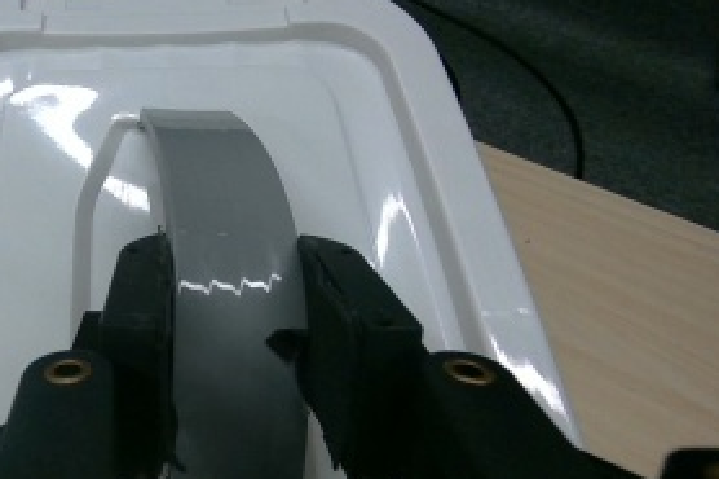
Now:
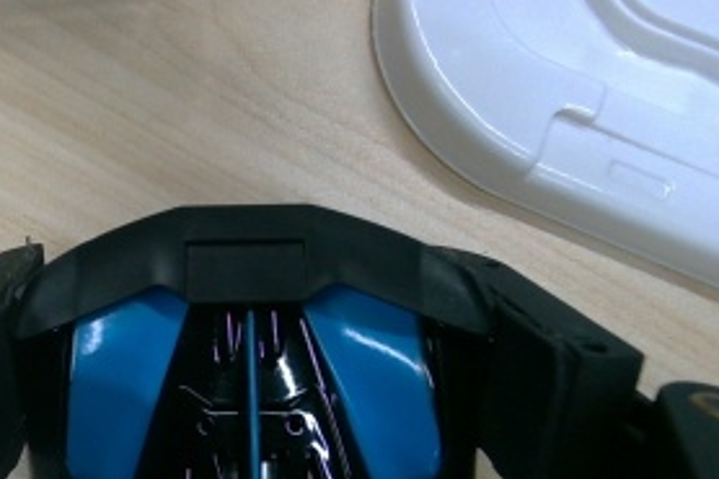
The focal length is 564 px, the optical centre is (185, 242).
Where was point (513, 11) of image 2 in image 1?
out of view
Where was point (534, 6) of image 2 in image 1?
out of view
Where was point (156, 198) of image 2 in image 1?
out of view
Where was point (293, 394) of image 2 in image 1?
out of view
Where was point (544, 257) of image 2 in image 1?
out of view
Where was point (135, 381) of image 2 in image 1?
out of view
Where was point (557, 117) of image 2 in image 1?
out of view
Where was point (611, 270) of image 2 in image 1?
out of view
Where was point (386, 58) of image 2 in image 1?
out of view
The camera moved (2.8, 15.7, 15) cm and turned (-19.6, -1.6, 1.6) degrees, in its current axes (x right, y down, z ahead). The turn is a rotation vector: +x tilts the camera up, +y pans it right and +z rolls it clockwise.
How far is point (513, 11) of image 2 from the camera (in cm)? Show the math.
In image 1: out of view, so can't triangulate
Depth by eye ≈ 11.3 cm
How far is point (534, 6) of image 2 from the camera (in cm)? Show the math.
In image 1: out of view, so can't triangulate
Depth by eye ≈ 11.3 cm
